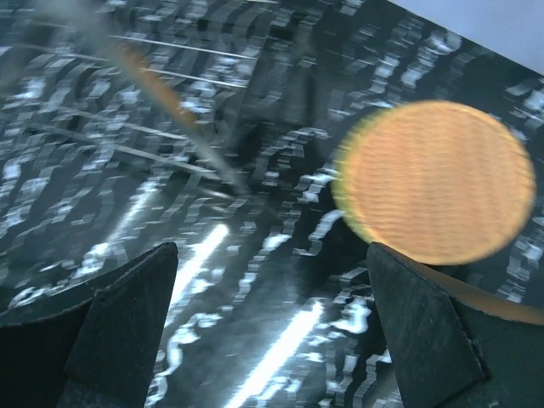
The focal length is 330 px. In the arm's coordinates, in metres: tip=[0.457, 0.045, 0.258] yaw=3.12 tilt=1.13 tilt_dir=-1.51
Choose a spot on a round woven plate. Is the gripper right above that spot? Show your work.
Round woven plate: pixel (435, 182)
Going straight down, the gripper lands at: (313, 276)
Offset right in the image: about 0.138 m
Offset up in the image: about 0.095 m
Image right, in the arm's axes = (cos(yaw), sin(yaw)) = (cos(3.12), sin(3.12)) = (-1.000, 0.022)
Image up, in the arm's axes = (-sin(yaw), cos(yaw)) = (-0.022, -1.000)
Move = offset right * image right + offset up * image up = 0.138 * (-1.000, 0.022) + 0.095 * (-0.022, -1.000) = (-0.140, -0.092) m
Target = tip + move = (0.457, 0.045) + (-0.140, -0.092) = (0.317, -0.047) m
Distance to move = sqrt((-0.140)^2 + (-0.092)^2) = 0.168 m
Lined up (within 0.02 m)? 0.168 >= 0.02, so no
